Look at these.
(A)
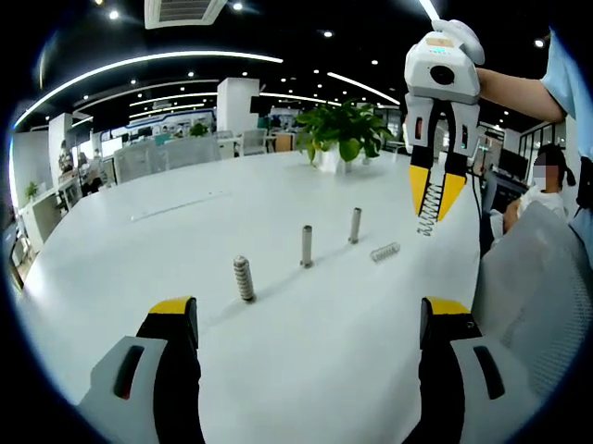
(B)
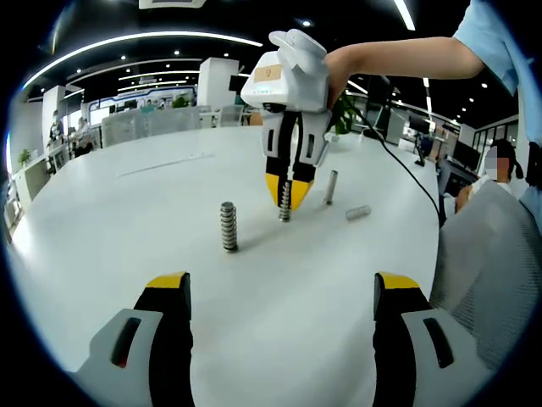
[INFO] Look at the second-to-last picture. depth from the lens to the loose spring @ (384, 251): 10.8 inches.
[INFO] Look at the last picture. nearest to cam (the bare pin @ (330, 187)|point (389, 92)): The bare pin @ (330, 187).
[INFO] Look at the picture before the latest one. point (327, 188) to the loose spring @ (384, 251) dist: 12.8 inches.
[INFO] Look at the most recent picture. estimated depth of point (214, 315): 4.6 inches.
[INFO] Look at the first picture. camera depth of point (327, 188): 22.2 inches.
